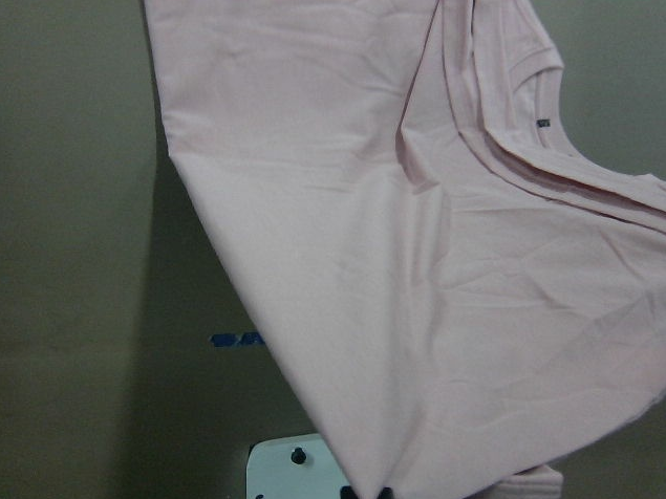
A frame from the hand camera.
How far away from the viewer does the surface at (x=124, y=294) sit?
[1] 67 centimetres
[2] 19 centimetres
[3] 127 centimetres
[4] 35 centimetres
4
From where the camera stands, is the surface at (x=557, y=231) or the surface at (x=132, y=45) closer?
[1] the surface at (x=132, y=45)
[2] the surface at (x=557, y=231)
1
Let me know the depth of the surface at (x=196, y=348).
[1] 37 centimetres
[2] 19 centimetres
1
The surface at (x=124, y=294) to the surface at (x=557, y=231), how far?
[1] 35 centimetres
[2] 49 centimetres
[3] 70 centimetres
1
At what distance from the camera does the surface at (x=620, y=19) appear?
[1] 48 centimetres
[2] 22 centimetres
1
Kindly provide the distance between the surface at (x=39, y=387) and the surface at (x=196, y=348).
[1] 7 centimetres
[2] 11 centimetres
2
